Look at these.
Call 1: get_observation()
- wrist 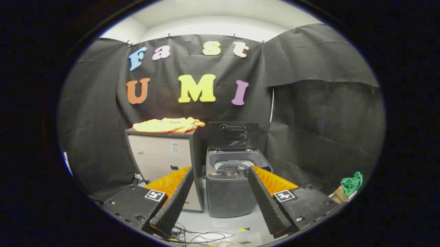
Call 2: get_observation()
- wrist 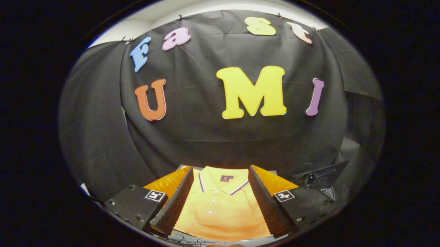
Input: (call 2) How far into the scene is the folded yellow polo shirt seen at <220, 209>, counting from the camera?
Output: 21.7 cm
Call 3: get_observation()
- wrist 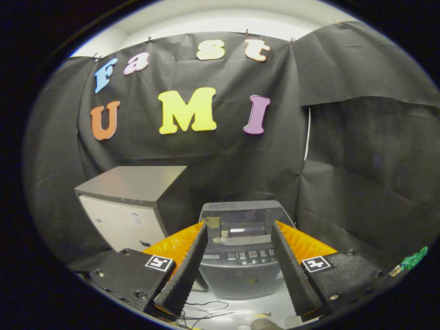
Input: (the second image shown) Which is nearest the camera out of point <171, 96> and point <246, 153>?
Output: point <171, 96>
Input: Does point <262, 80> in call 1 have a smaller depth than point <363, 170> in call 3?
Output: no
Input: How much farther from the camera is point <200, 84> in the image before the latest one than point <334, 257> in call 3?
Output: 48.5 cm
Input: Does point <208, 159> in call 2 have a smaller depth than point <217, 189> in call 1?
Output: no
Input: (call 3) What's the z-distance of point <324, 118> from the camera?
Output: 71.0 cm
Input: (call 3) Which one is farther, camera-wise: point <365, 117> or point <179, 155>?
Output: point <179, 155>
